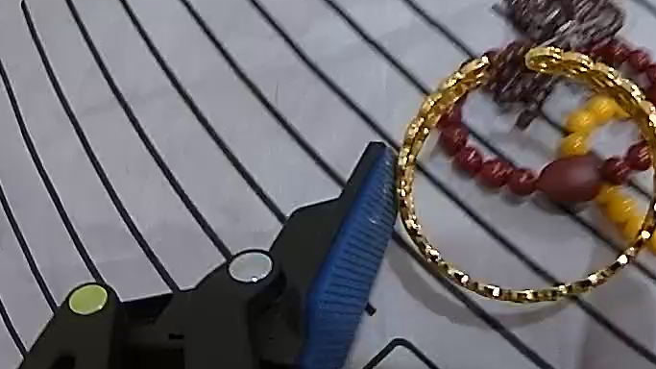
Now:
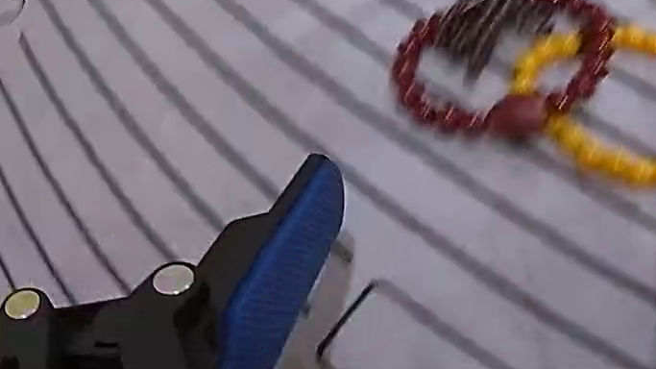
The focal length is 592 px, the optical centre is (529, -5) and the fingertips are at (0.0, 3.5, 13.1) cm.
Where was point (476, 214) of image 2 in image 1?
[512, 279]
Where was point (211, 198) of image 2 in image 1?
[219, 220]
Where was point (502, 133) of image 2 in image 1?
[550, 195]
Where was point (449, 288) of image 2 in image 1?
[476, 353]
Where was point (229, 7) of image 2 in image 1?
[257, 5]
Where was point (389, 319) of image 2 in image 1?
out of view
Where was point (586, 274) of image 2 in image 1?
[622, 352]
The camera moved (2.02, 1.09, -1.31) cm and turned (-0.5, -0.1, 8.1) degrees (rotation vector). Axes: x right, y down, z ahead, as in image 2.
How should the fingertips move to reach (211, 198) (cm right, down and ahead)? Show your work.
In image 1: (219, 220)
Lens distortion: too large to triangulate
Depth by eye ≈ 14.7 cm
Right of the camera ≈ -9.2 cm
Down from the camera ≈ 5.9 cm
From the fingertips = (right, down, depth) - fingertips = (-9.2, 5.9, 14.7) - (0.0, 3.5, 13.1) = (-9.2, 2.4, 1.6) cm
If I closed now, would that point be between the fingertips? no
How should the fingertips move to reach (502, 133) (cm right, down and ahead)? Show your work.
In image 1: (550, 195)
Lens distortion: small
Corrected for the turn = (550, 195) rotated by (0.5, 0.1, -8.1) degrees = (578, 184)
Parallax in x = 578 - 502 = 76 px
Pixels from centre = 578 - 529 = 49 px
Depth = (focal length · move right - pixels from centre · move ahead) / parallax = (592 · 2.02 - 49 · (-1.31)) / 76 = (1195.84 - (-64.19)) / 76 = 1260.03 / 76 = 16.6 cm
Right of the camera = (x - centre x) · depth / focal length = (502 - 529) · 16.6 / 592 = -0.8 cm
Down from the camera = (y - centre y) · depth / focal length = (133 - (-5)) · 16.6 / 592 = 3.9 cm
From the fingertips = (right, down, depth) - fingertips = (-0.8, 3.9, 16.6) - (0.0, 3.5, 13.1) = (-0.8, 0.4, 3.5) cm
If I closed now, would that point be between the fingertips? no
